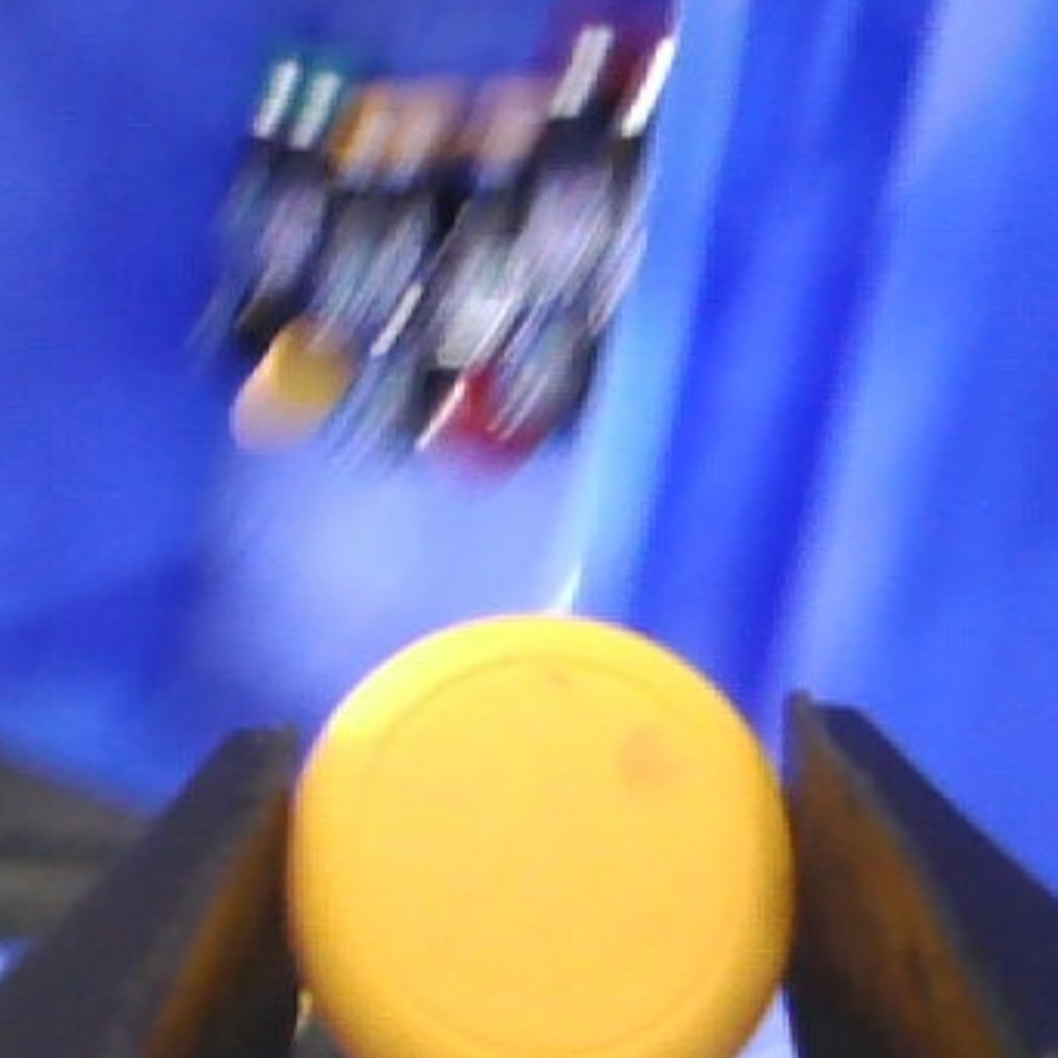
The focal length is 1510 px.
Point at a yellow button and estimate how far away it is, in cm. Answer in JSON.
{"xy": [539, 852], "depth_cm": 9.8}
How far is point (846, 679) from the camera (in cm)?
19.9
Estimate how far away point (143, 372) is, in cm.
63.3
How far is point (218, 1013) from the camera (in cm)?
7.7
